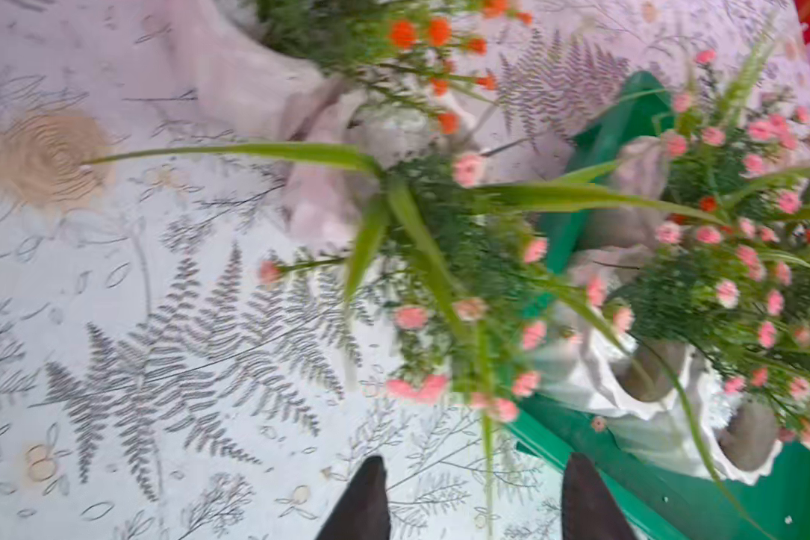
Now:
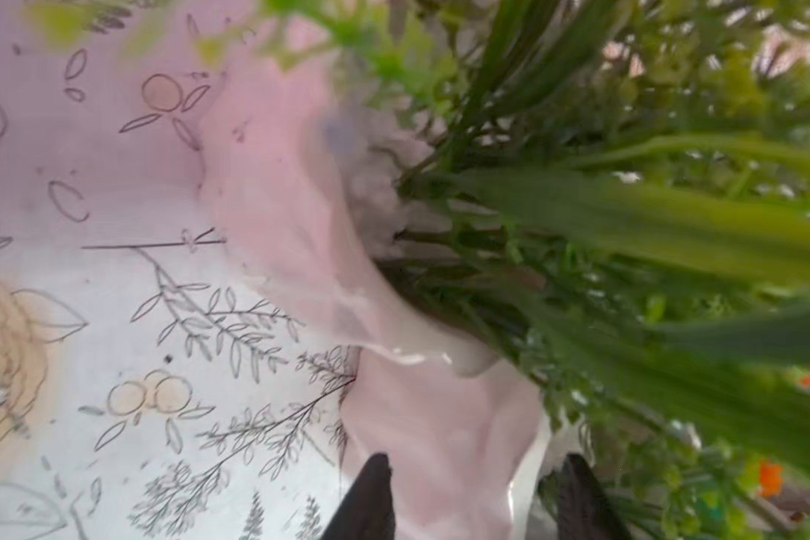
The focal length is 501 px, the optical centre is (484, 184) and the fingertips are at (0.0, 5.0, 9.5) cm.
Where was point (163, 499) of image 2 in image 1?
[179, 234]
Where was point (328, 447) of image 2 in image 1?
[279, 221]
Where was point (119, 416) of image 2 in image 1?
[150, 185]
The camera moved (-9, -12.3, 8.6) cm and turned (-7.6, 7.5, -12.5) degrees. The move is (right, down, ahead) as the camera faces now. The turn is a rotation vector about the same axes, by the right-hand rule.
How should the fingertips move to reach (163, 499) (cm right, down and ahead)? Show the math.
In image 1: (179, 234)
Lens distortion: small
With the camera's turn undone = (179, 234) rotated by (7.6, -7.5, 12.5) degrees = (83, 88)
Parallax in y = 88 - 499 = -411 px
Pixels from centre = 88 - 184 = -96 px
Depth = (focal length · move down - pixels from centre · move ahead) / parallax = (501 · (-12.3) - (-96) · 8.6) / (-411) = (-6162.3 - (-825.6)) / (-411) = -5336.7 / (-411) = 13.0 cm
Right of the camera ≈ -8.3 cm
Down from the camera ≈ 7.6 cm
From the fingertips = (right, down, depth) - fingertips = (-8.3, 7.6, 13.0) - (0.0, 5.0, 9.5) = (-8.3, 2.6, 3.5) cm
If I closed now, would that point be between the fingertips? no
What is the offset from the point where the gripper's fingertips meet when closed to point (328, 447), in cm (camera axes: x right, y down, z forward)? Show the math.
In image 1: (279, 221)
Lens distortion: small
With the camera's turn undone = (279, 221) rotated by (7.6, -7.5, 12.5) degrees = (201, 99)
Parallax in y = 99 - 447 = -348 px
Pixels from centre = 99 - 184 = -85 px
Depth = (focal length · move down - pixels from centre · move ahead) / parallax = (501 · (-12.3) - (-85) · 8.6) / (-348) = (-6162.3 - (-731)) / (-348) = -5431.3 / (-348) = 15.6 cm
Right of the camera ≈ -4.8 cm
Down from the camera ≈ 7.7 cm
From the fingertips = (right, down, depth) - fingertips = (-4.8, 7.7, 15.6) - (0.0, 5.0, 9.5) = (-4.8, 2.7, 6.1) cm
If I closed now, would that point be between the fingertips? no
